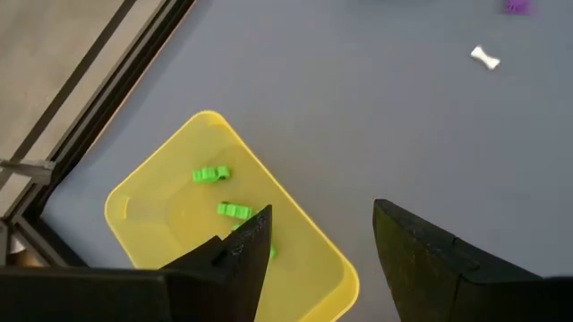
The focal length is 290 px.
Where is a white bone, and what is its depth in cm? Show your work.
Location: (484, 58)
Edges: (473, 49), (497, 66)
Span in pixels = sqrt((497 - 473)^2 + (66 - 49)^2) = 29 px
Real span ≈ 2.7 cm
Distance from the camera = focal length * real span / span in pixels = 290 * 2.7 / 29 = 27.0 cm
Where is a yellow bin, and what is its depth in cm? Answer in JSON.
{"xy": [153, 193], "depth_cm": 27.7}
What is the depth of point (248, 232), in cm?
7.8
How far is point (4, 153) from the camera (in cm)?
146.7
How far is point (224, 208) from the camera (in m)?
0.272
